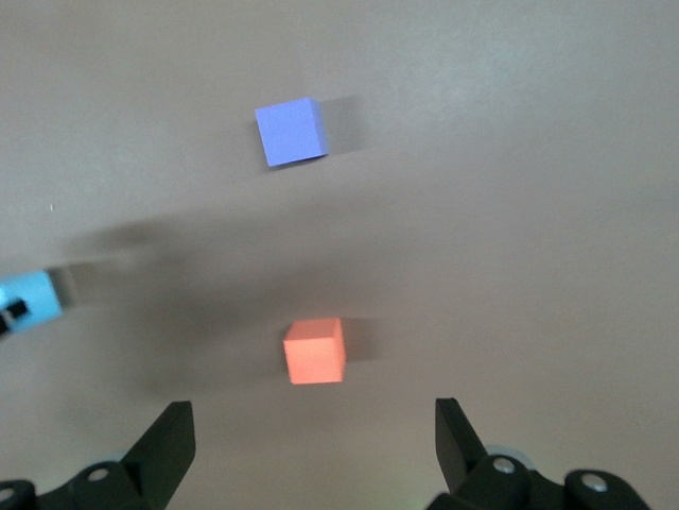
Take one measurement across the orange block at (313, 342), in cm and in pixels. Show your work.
Real size ~ 7.9 cm
Endpoints: (312, 320), (317, 383)
Apparent size = sqrt((317 - 312)**2 + (383 - 320)**2) = 63 px
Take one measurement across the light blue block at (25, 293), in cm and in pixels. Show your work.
Real size ~ 6.5 cm
Endpoints: (19, 275), (37, 324)
Apparent size = sqrt((37 - 19)**2 + (324 - 275)**2) = 52 px
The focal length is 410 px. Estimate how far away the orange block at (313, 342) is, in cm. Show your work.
Distance from the camera = focal length * real size / apparent size = 410 * 7.9 / 63 = 51.4 cm
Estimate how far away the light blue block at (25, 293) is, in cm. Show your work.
Distance from the camera = focal length * real size / apparent size = 410 * 6.5 / 52 = 51.2 cm
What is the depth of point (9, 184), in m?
0.538
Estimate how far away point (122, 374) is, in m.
0.614
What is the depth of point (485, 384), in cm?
56.1
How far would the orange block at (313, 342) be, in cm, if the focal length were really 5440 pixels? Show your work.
Distance from the camera = focal length * real size / apparent size = 5440 * 7.9 / 63 = 682.2 cm
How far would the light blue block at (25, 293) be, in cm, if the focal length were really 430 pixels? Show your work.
Distance from the camera = focal length * real size / apparent size = 430 * 6.5 / 52 = 53.8 cm
